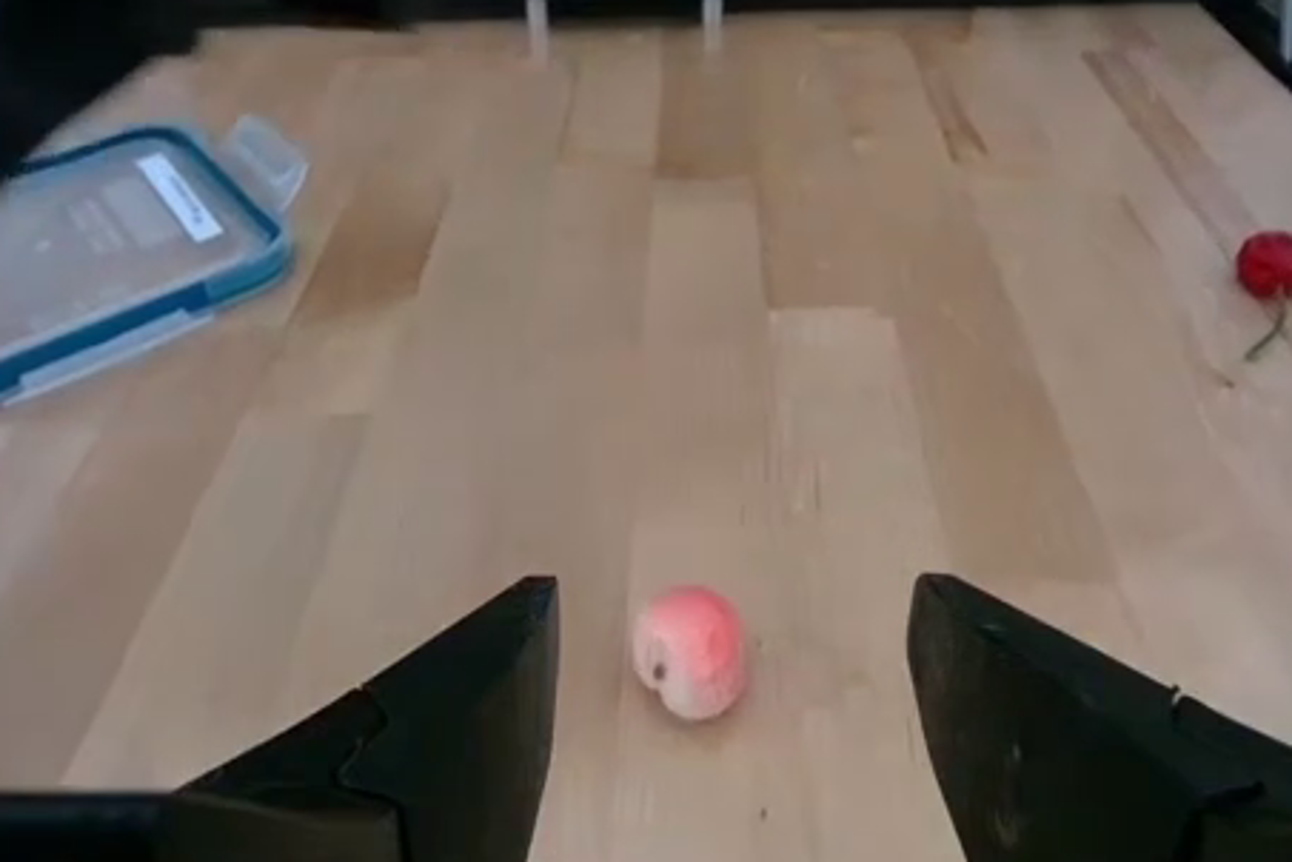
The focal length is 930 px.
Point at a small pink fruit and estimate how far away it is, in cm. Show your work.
Position in the image: (694, 649)
Edges: (688, 586), (688, 720)
Apparent size = 720 − 586 = 134 px
True size ≈ 3.3 cm
Depth = focal length × true size / apparent size = 930 × 3.3 / 134 = 22.9 cm
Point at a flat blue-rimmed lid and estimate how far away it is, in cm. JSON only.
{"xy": [49, 269], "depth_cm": 38.4}
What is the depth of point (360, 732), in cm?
6.9
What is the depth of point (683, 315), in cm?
35.7
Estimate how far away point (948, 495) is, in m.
0.287
